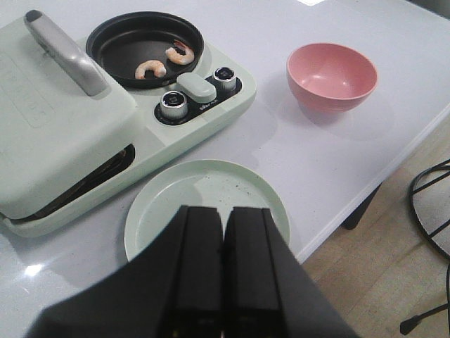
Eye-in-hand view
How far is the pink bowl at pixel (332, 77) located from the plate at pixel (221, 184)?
About 27.9 cm.
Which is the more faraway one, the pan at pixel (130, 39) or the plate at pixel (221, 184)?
It's the pan.
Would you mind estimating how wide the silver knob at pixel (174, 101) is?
Looks like 3.2 cm.
